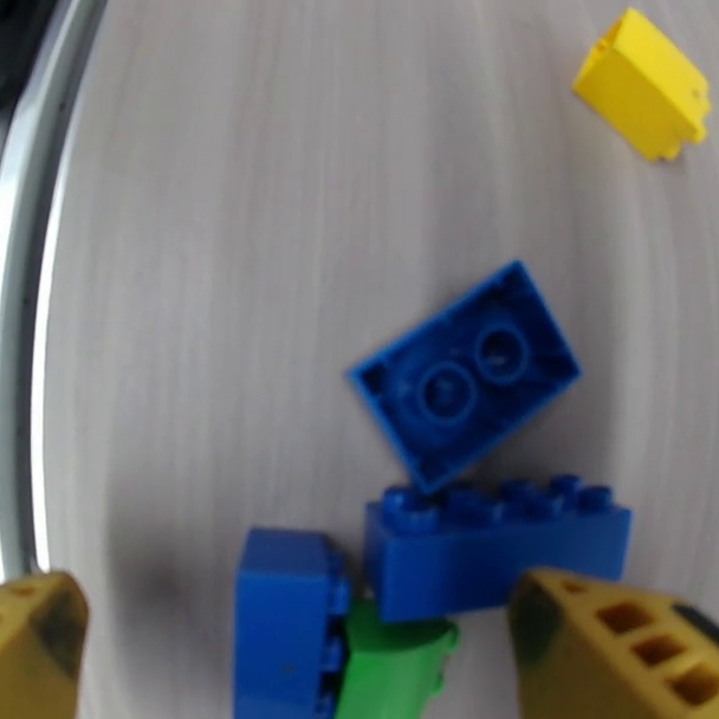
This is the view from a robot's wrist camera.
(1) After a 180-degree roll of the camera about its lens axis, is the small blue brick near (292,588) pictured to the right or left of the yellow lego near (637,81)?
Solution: right
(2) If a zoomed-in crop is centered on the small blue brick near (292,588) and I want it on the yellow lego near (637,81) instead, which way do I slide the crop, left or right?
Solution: right
